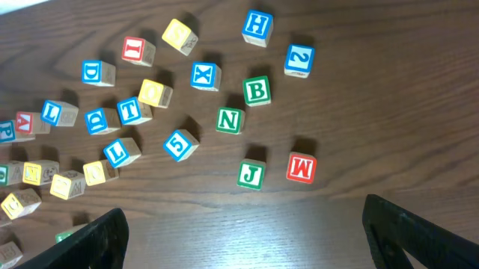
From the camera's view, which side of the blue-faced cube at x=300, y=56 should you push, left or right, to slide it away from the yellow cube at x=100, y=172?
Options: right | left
left
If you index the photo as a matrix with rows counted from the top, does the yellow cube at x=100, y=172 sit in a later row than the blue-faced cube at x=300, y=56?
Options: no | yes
yes
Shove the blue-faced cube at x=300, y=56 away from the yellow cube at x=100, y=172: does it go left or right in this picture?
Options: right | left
right
